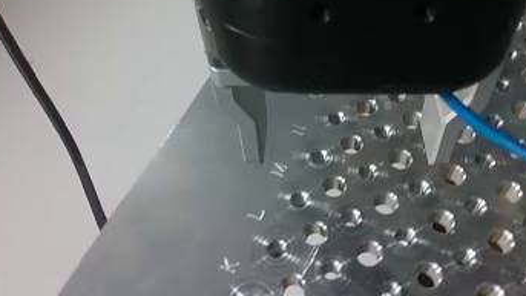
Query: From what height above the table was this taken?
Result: 6.1 in
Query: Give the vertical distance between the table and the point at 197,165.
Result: 0.0 in
